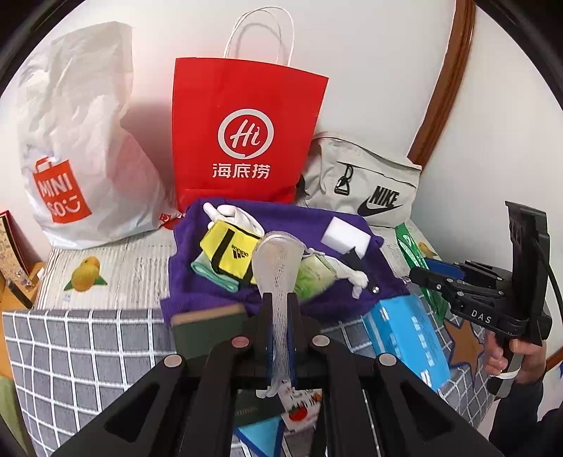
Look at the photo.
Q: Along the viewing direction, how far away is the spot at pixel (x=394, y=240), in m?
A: Approximately 0.472 m.
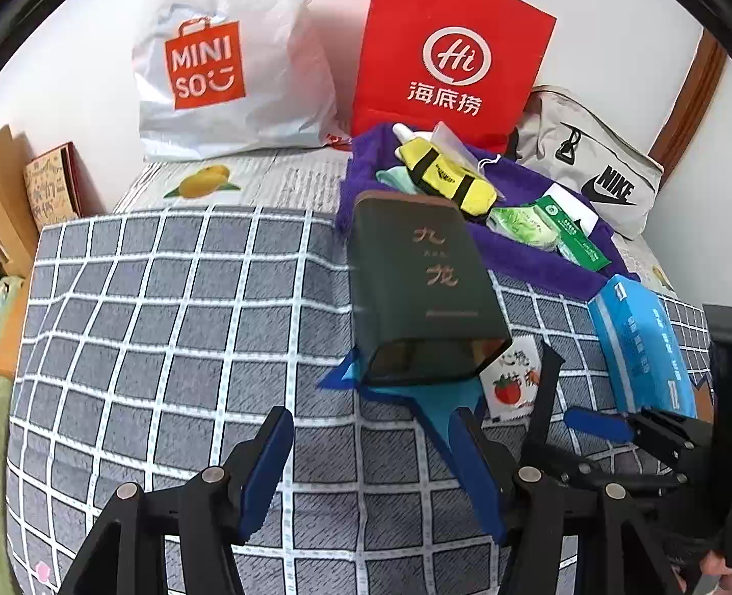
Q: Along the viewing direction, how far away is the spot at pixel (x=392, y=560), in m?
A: Approximately 0.122 m.
